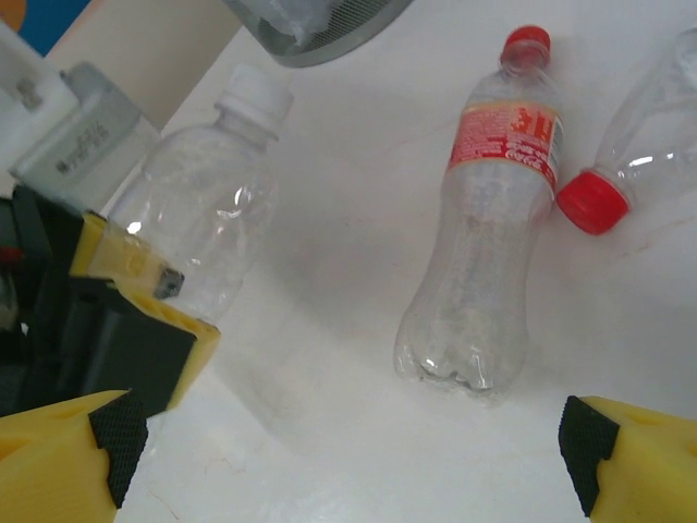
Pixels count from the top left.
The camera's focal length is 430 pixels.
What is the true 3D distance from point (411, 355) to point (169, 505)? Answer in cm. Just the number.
22.2

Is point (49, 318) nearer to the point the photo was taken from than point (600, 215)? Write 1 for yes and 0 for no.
1

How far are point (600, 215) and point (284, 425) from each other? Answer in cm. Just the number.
22.2

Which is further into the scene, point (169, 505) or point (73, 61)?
point (73, 61)

